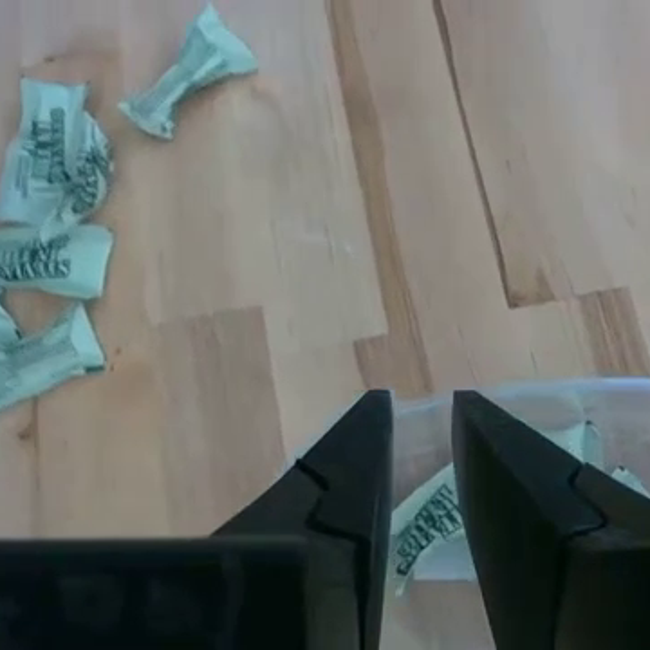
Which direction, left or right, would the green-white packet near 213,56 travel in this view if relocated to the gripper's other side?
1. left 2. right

2

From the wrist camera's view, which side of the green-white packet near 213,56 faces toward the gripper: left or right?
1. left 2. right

2

